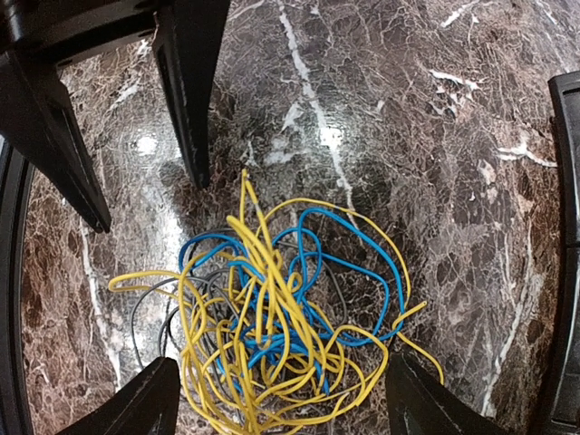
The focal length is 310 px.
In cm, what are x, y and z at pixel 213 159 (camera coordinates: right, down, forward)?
(-4.1, -3.5, 18.1)

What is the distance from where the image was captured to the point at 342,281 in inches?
6.46

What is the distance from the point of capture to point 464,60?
184 millimetres

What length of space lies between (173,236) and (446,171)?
0.553 ft

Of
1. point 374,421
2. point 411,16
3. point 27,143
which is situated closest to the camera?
point 27,143

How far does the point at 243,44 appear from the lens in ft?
0.639

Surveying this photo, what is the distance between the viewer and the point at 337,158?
0.176 metres

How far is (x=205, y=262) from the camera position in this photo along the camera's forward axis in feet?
0.559

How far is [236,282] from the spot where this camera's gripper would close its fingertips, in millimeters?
79

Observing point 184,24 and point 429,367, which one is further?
point 429,367

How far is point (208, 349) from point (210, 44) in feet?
0.484

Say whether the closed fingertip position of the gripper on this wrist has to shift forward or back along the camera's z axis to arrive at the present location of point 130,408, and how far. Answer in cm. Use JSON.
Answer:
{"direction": "back", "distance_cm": 3.3}

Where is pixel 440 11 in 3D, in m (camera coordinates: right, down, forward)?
(0.131, -0.170, 0.193)

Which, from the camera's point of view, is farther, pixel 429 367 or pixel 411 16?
pixel 411 16

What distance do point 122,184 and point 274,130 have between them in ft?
0.337

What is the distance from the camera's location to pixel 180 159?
182mm

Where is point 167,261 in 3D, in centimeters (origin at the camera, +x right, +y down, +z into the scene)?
(-6.7, 2.5, 17.2)

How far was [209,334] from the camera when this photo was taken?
0.523 ft

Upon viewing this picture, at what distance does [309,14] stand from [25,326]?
0.319m

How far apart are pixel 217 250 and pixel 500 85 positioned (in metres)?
0.232

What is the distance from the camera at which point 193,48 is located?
84 millimetres

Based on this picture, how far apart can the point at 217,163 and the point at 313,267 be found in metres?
0.082

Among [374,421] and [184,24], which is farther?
[374,421]

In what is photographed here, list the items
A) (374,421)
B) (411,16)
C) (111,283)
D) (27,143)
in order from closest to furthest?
1. (27,143)
2. (374,421)
3. (111,283)
4. (411,16)

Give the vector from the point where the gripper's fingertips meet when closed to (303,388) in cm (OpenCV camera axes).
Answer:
(1.1, 4.2, 6.1)

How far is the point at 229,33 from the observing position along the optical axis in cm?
19.8

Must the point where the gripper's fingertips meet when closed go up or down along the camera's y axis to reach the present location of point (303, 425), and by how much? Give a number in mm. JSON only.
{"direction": "down", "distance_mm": 64}
